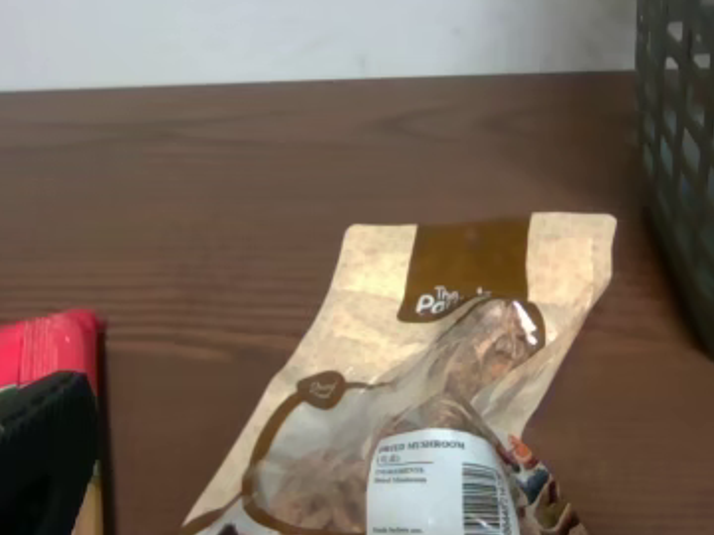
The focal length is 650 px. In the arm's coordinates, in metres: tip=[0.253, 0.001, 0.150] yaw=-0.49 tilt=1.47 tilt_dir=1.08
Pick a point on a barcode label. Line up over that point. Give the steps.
Barcode label: pixel (482, 482)
Going straight down, the gripper lands: below the picture
Error right in the picture ≈ 0.023 m
Error up in the picture ≈ 0.062 m
Picture right, in the arm's axes = (cos(yaw), sin(yaw)) = (cos(-0.49), sin(-0.49)) = (0.882, -0.471)
Picture up, in the arm's axes = (-sin(yaw), cos(yaw)) = (0.471, 0.882)
Move = error right * picture right + error up * picture up = 0.023 * (0.882, -0.471) + 0.062 * (0.471, 0.882) = (0.049, 0.044) m
Goal = tip + move = (0.253, 0.001) + (0.049, 0.044) = (0.302, 0.045) m
Length of the move = sqrt(0.049^2 + 0.044^2) = 0.066 m
Lined up before the move (within 0.02 m)? 0.066 >= 0.02, so no
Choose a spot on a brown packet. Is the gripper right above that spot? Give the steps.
Brown packet: pixel (377, 452)
Going straight down, the gripper lands: below the picture
Error right in the picture ≈ -0.012 m
Error up in the picture ≈ 0.078 m
Picture right, in the arm's axes = (cos(yaw), sin(yaw)) = (cos(-0.49), sin(-0.49)) = (0.882, -0.471)
Picture up, in the arm's axes = (-sin(yaw), cos(yaw)) = (0.471, 0.882)
Move = error right * picture right + error up * picture up = -0.012 * (0.882, -0.471) + 0.078 * (0.471, 0.882) = (0.026, 0.074) m
Goal = tip + move = (0.253, 0.001) + (0.026, 0.074) = (0.279, 0.075) m
Length of the move = sqrt(0.026^2 + 0.074^2) = 0.078 m
Lined up (within 0.02 m)? 0.078 >= 0.02, so no
